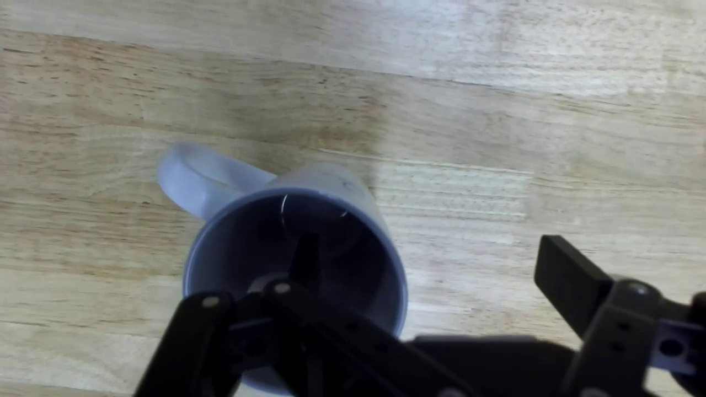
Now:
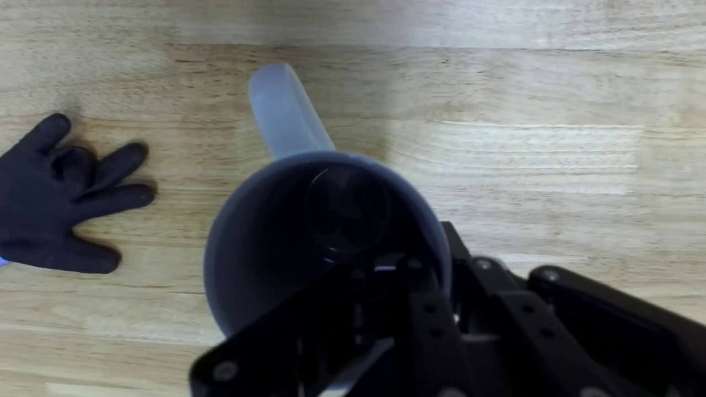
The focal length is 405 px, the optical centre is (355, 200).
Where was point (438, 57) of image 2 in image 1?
[315, 75]
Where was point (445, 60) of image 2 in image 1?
[323, 81]
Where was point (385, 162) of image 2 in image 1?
[255, 191]
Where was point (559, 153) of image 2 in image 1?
[444, 194]
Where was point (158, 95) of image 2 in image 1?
out of view
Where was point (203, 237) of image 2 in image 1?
[37, 259]
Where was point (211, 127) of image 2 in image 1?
[47, 131]
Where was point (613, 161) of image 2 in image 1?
[501, 207]
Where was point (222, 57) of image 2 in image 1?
[61, 50]
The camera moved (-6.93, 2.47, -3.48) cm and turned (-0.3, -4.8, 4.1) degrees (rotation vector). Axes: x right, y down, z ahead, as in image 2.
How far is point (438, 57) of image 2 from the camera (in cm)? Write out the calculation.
In image 1: (315, 75)
Lens distortion: small
With the camera's turn undone = (315, 75) rotated by (0.3, 4.8, -4.1) degrees = (340, 75)
Disparity in x = 340 − 438 = -98 px
Pixels from centre = 340 − 355 = -15 px
Depth = (focal length × move right − pixels from centre × move ahead) / disparity = (405 × (-6.93) − (-15) × (-3.48)) / (-98) = (-2806.65 − 52.2) / (-98) = -2858.85 / (-98) = 29.2 cm
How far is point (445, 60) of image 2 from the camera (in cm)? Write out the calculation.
In image 1: (323, 81)
Lens distortion: small
With the camera's turn undone = (323, 81) rotated by (0.3, 4.8, -4.1) degrees = (348, 81)
Disparity in x = 348 − 445 = -97 px
Pixels from centre = 348 − 355 = -7 px
Depth = (focal length × move right − pixels from centre × move ahead) / disparity = (405 × (-6.93) − (-7) × (-3.48)) / (-97) = (-2806.65 − 24.36) / (-97) = -2831.01 / (-97) = 29.2 cm
